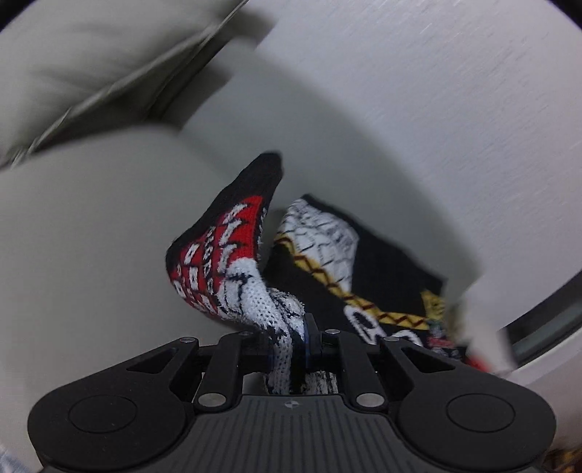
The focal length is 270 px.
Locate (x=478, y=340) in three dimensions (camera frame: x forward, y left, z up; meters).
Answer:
(0.582, -0.497, -0.228)

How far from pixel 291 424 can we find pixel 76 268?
13.33 inches

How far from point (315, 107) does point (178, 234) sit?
0.419m

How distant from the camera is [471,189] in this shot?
635 millimetres

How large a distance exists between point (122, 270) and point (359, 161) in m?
0.524

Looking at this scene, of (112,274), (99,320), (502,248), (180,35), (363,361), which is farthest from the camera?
(502,248)

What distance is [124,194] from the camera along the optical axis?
14.60 inches

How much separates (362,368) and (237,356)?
4.1 cm

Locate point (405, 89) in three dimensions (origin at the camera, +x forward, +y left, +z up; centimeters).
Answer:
(56.4, -28.7, 43.2)

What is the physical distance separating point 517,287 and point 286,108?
3.084 feet

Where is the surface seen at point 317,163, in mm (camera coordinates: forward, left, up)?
(588, -53, 209)

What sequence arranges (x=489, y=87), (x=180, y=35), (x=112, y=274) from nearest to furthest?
(x=112, y=274) → (x=180, y=35) → (x=489, y=87)

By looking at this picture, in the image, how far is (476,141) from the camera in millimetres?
564

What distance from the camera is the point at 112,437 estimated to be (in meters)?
0.039

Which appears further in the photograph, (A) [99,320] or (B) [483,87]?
(B) [483,87]

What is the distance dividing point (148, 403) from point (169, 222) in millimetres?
395

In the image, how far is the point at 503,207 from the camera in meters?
0.620

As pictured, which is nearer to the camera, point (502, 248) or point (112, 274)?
point (112, 274)

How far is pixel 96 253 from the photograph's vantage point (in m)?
0.287

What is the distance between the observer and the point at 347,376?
71 mm

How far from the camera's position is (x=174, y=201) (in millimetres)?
434

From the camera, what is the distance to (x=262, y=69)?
0.541 meters
